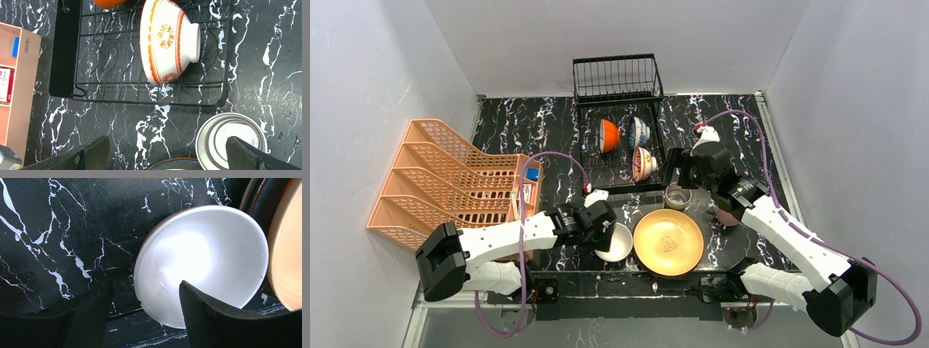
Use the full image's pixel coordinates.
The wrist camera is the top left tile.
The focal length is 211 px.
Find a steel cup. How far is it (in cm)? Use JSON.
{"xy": [220, 139], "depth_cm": 25.5}
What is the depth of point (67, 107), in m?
0.426
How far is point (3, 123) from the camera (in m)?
0.444
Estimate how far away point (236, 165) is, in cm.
12.6
